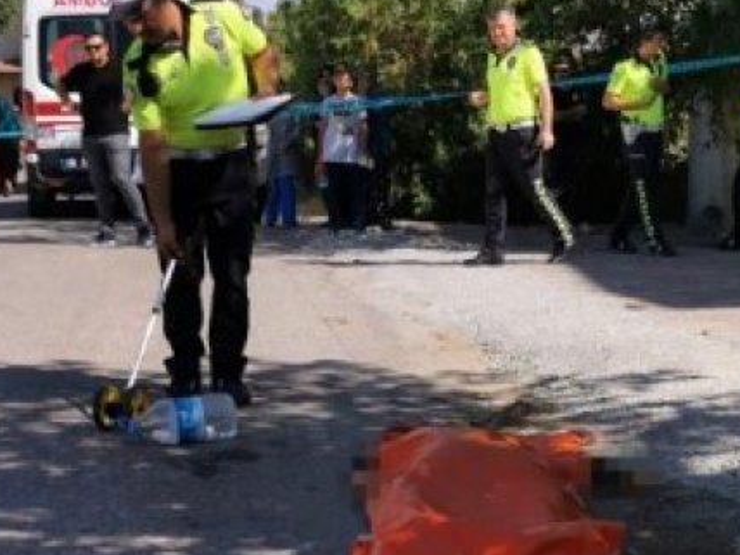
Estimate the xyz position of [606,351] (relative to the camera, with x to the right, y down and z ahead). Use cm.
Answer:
(124, 39, 902)

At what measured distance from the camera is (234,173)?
7.63m

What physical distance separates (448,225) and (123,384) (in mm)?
10596

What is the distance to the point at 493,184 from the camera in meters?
13.6

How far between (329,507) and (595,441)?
1405mm

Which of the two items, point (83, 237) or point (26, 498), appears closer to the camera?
point (26, 498)

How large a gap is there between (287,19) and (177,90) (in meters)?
20.9

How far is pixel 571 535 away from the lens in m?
5.28

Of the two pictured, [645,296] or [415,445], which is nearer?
[415,445]

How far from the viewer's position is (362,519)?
6013 mm

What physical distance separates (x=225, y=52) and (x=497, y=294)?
459 centimetres

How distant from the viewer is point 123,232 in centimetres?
1729

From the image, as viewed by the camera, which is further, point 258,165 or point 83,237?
point 83,237

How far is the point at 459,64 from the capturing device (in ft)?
64.7

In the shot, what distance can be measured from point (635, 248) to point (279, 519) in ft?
29.6

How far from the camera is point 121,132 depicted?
1506 cm

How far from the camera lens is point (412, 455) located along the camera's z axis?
19.8 feet

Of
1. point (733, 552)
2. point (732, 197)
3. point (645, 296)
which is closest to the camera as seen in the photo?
point (733, 552)

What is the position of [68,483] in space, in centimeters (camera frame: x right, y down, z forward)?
(-113, 78, 656)

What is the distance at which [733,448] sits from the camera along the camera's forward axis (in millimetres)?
6752

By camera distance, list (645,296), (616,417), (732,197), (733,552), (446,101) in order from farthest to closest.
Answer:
(446,101)
(732,197)
(645,296)
(616,417)
(733,552)

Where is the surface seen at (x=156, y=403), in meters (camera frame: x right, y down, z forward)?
(-0.91, 0.54, 7.43)

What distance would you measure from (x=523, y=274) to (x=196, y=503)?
6936mm
